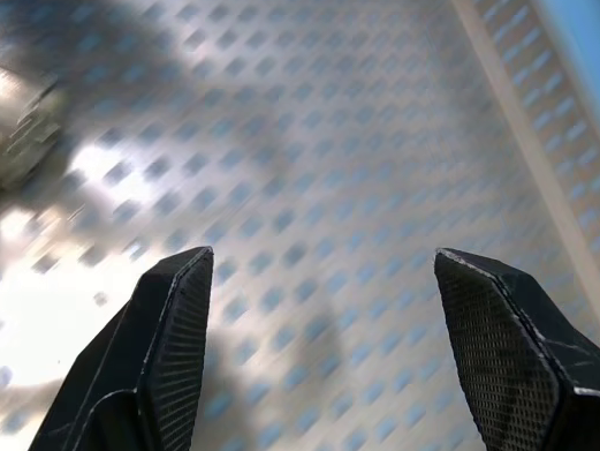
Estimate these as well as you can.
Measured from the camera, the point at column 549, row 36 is 9.6 in away.
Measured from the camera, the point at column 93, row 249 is 5.6 in away.
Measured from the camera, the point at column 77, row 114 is 6.1 in away.
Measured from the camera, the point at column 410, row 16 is 9.6 in away.
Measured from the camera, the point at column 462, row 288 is 3.5 in away.
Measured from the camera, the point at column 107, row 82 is 6.5 in away.
